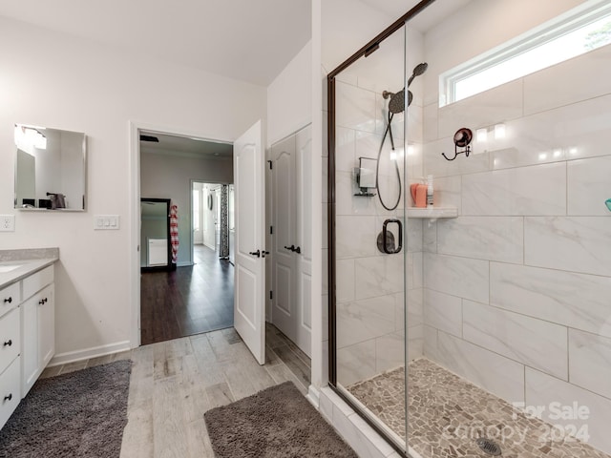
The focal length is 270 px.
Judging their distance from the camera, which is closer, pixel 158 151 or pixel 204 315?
pixel 204 315

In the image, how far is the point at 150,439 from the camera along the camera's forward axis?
1431 mm

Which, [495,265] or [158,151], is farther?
[158,151]

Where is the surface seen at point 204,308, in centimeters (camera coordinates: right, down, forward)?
(-132, 104, 348)

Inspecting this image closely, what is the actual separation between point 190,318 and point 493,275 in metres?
3.04

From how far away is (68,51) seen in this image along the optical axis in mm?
2189

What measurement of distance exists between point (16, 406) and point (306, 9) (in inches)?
126

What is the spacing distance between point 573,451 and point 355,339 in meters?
1.18

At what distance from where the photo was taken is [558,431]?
146 centimetres

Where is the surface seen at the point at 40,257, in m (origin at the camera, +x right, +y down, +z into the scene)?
(-2.11, 0.22, 2.12)

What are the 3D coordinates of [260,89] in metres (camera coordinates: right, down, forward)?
(-0.51, -1.59, 3.02)

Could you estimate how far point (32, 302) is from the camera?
1.75m

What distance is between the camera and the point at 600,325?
4.40 feet

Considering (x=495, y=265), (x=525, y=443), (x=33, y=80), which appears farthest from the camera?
(x=33, y=80)

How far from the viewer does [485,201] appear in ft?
5.89

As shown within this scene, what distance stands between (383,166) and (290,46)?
1.49m

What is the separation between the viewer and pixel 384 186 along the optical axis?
1.82 meters

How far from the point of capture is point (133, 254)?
2414 mm

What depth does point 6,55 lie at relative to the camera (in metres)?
2.01

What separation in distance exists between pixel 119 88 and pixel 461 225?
3072 mm

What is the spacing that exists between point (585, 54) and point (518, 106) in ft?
1.06

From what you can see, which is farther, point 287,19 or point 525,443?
point 287,19

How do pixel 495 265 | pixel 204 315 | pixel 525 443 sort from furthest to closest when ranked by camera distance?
pixel 204 315, pixel 495 265, pixel 525 443
